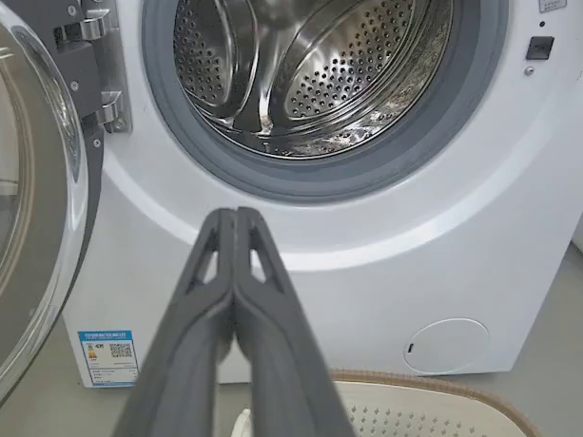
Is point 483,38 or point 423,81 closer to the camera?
point 483,38

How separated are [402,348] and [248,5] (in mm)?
571

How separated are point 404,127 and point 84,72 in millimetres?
329

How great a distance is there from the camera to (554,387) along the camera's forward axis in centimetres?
72.1

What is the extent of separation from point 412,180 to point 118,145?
1.032ft

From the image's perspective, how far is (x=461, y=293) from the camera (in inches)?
23.53

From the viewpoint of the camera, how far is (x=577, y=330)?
2.687 ft

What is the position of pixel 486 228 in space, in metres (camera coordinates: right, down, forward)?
(0.215, 0.011, 0.545)

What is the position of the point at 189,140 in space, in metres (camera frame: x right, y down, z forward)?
(-0.105, -0.080, 0.463)

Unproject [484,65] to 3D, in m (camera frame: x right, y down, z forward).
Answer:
(0.184, -0.148, 0.458)

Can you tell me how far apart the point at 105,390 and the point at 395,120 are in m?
0.541

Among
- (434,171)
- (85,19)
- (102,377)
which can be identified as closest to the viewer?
(85,19)

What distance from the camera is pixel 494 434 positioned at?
0.514m

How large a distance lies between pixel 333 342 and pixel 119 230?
310mm

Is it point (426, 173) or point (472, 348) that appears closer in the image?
point (426, 173)

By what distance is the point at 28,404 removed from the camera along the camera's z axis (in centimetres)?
63.5

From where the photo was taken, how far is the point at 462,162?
516 mm

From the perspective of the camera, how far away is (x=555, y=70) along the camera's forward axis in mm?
468

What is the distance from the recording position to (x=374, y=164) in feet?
1.672

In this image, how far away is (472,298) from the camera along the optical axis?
1.987ft

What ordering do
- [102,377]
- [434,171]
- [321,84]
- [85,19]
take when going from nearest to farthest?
[85,19], [434,171], [102,377], [321,84]

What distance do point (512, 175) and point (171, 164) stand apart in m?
0.361

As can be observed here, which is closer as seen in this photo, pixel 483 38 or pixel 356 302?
pixel 483 38
